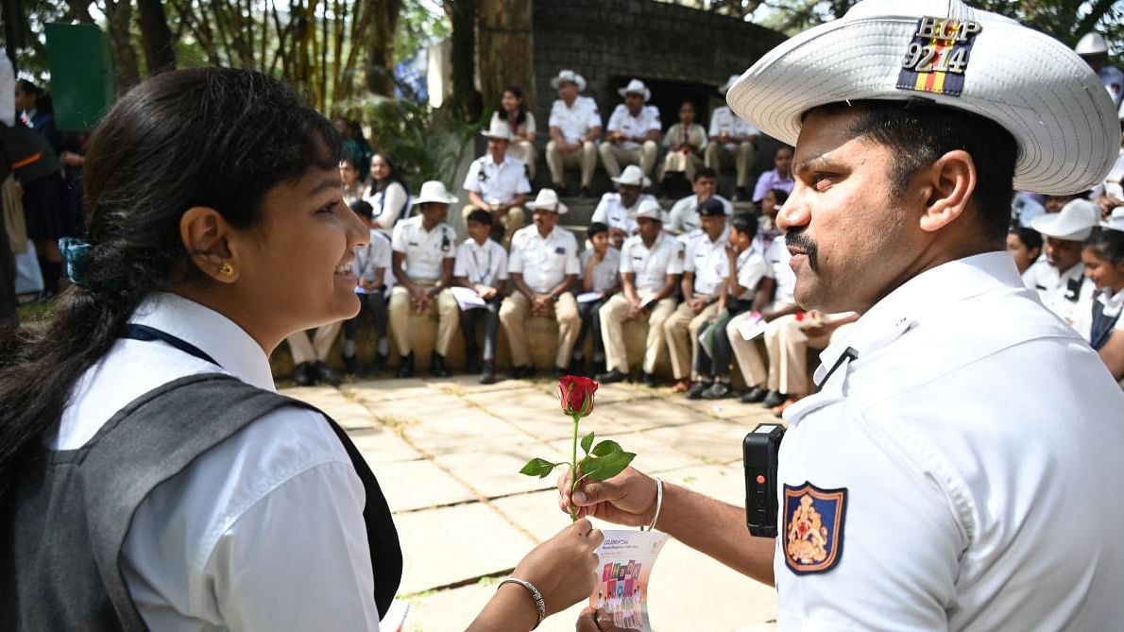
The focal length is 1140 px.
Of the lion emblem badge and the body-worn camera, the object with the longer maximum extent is the body-worn camera.
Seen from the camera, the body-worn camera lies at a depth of 42 inches.
